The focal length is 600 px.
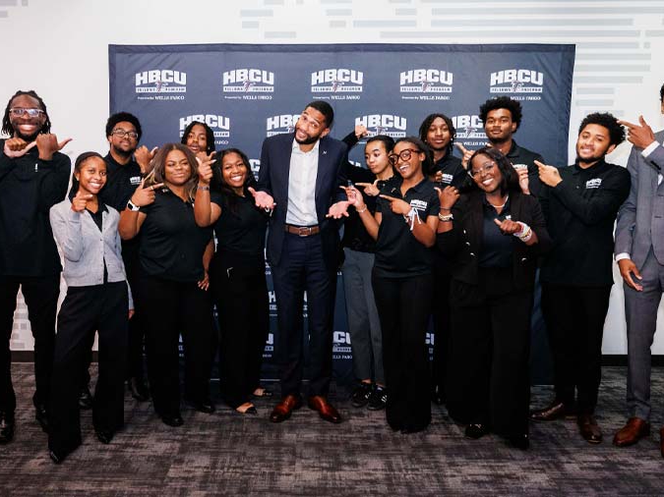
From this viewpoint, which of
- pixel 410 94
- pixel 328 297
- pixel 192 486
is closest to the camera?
pixel 192 486

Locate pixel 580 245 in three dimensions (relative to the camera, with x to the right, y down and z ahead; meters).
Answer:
(1.49, -0.02, 3.65)

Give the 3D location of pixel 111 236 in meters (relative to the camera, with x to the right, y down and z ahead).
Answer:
(-1.23, -0.07, 3.30)

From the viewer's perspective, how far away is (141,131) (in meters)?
4.30

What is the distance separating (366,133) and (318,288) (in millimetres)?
1151

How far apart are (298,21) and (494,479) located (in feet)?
12.4

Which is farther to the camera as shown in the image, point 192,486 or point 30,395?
point 30,395

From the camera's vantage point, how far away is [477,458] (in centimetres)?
333

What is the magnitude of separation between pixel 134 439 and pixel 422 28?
151 inches

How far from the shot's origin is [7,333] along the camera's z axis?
3404 mm

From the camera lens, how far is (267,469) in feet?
10.3

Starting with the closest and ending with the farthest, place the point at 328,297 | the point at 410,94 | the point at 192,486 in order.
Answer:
the point at 192,486 → the point at 328,297 → the point at 410,94

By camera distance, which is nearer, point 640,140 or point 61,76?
point 640,140

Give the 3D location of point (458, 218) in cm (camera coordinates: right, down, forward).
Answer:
(74, -17, 352)

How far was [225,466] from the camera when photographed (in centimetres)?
317

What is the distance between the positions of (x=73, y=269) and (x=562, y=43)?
4141mm

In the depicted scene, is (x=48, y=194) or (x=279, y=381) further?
(x=279, y=381)

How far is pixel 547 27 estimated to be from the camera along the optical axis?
16.6ft

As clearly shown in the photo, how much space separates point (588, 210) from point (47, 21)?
446 cm

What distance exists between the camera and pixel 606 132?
3.61 metres

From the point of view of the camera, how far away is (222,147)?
4865 millimetres

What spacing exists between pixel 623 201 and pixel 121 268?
2.97m

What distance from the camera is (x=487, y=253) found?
11.2 feet
